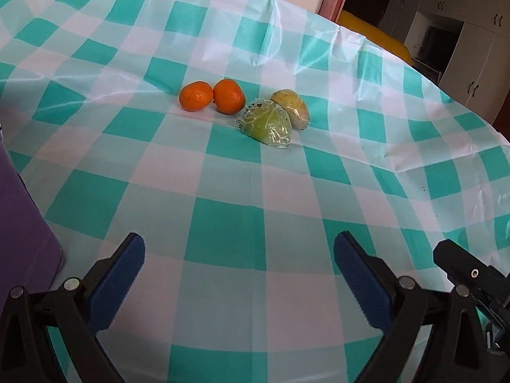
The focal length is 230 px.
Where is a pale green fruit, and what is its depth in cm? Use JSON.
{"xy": [288, 98], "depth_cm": 27.3}
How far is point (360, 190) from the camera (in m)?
0.250
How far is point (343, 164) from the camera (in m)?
0.281
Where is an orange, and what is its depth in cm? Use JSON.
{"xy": [229, 98], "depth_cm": 27.2}
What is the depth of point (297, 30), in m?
0.329
